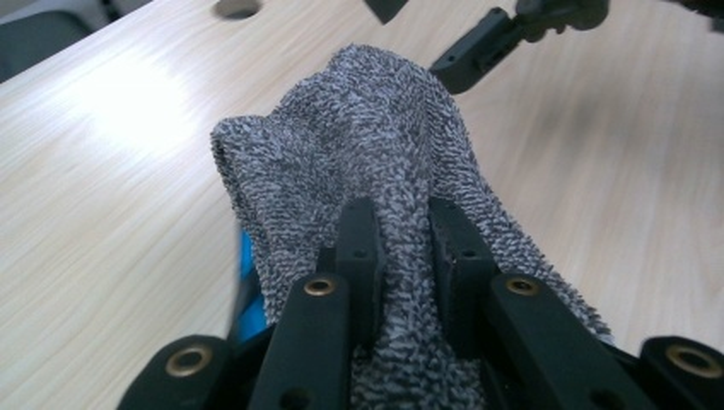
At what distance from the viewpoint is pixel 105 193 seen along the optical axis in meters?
0.250

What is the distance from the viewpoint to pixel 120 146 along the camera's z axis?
0.273 m

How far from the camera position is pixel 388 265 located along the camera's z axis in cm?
8.4

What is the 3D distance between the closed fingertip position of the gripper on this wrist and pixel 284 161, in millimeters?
40

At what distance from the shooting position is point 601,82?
1.053 ft

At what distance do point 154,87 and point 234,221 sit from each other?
0.159 metres

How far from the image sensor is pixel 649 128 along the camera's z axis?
0.291m

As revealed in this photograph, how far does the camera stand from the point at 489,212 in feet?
0.350

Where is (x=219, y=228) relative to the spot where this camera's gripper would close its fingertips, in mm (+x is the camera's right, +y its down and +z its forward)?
(-101, 9, 124)

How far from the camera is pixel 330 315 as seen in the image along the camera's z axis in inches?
2.39

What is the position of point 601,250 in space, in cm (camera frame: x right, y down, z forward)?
(15.2, 2.9, 23.1)

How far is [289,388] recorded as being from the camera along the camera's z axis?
0.048m

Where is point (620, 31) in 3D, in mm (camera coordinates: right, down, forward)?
(260, -172, 365)

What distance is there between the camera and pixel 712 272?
22.4 centimetres

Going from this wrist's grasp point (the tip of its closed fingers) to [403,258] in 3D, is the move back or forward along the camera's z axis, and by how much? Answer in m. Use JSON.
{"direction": "back", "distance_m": 0.028}

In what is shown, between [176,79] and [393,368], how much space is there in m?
0.326

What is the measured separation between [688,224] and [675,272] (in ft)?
0.139

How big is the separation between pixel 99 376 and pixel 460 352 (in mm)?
199

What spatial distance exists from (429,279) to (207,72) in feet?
1.021

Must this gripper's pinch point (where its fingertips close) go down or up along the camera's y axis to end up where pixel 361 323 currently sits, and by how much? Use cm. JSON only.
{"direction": "down", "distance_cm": 1.7}

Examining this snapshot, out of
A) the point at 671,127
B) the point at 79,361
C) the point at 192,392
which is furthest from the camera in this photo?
the point at 671,127

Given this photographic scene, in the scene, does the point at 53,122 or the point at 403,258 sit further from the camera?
the point at 53,122

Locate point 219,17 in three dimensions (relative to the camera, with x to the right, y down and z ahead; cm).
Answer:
(-14.2, -18.8, 37.0)

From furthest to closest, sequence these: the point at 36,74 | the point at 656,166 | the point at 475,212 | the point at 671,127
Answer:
the point at 36,74
the point at 671,127
the point at 656,166
the point at 475,212

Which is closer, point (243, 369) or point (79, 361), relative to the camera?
point (243, 369)

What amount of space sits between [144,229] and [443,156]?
0.206 metres

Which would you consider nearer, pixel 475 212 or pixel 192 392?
pixel 192 392
